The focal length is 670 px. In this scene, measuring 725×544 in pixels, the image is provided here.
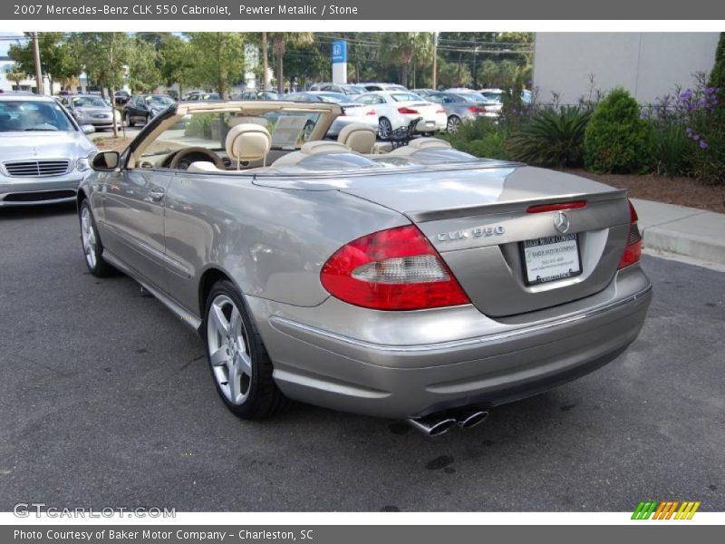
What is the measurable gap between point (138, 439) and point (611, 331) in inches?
90.1

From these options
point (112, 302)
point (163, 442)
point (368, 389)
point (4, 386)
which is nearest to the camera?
point (368, 389)

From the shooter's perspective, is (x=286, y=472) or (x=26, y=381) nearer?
(x=286, y=472)

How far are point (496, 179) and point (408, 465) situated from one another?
55.7 inches

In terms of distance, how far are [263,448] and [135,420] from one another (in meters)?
0.75

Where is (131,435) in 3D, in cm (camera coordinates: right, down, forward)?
(-112, 80, 328)

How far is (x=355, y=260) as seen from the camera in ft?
8.69

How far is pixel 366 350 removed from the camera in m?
2.58

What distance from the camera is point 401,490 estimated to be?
2.84 m

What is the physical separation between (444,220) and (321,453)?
1.25 meters

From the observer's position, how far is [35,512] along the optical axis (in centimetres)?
270

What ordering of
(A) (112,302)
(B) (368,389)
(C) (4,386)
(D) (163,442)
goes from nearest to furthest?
(B) (368,389), (D) (163,442), (C) (4,386), (A) (112,302)

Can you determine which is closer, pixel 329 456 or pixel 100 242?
pixel 329 456

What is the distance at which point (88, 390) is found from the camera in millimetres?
3785

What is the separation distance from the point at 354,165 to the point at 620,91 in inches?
327

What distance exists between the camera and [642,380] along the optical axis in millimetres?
3908

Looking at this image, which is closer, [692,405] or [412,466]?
[412,466]

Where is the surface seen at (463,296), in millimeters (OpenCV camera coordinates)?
(400, 95, 2662)

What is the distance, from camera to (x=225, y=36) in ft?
83.8

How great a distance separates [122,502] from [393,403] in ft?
3.92

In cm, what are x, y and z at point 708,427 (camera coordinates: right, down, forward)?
(172, 77, 334)

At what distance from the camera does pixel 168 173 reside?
417 centimetres

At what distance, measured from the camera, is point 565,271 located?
2.95m
